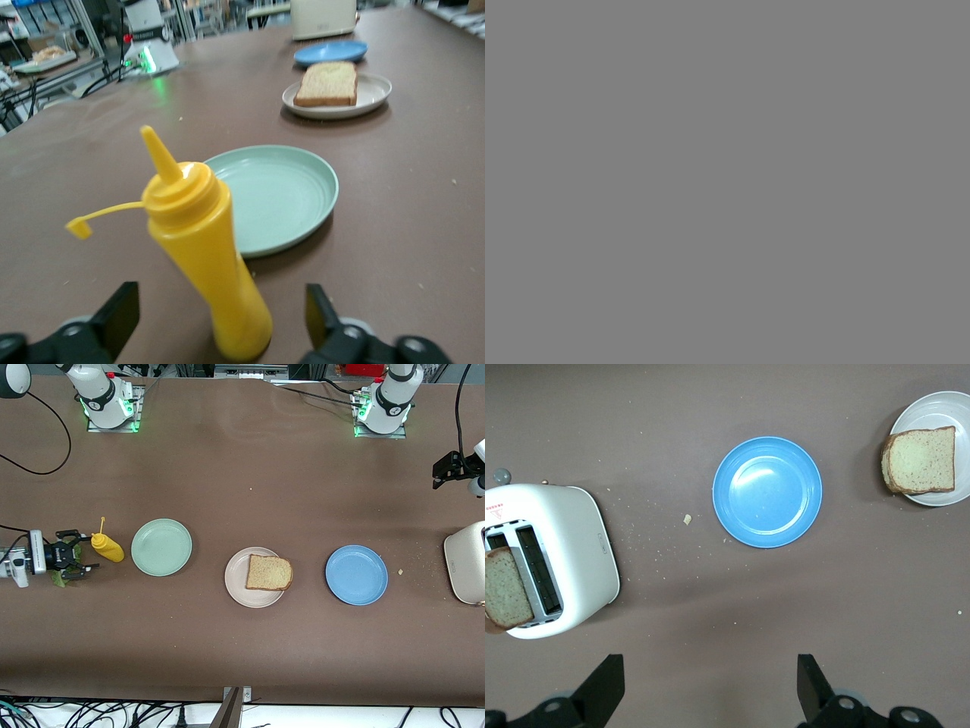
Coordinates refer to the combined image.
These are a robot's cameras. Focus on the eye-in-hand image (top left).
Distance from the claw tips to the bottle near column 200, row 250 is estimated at 3.4 centimetres.
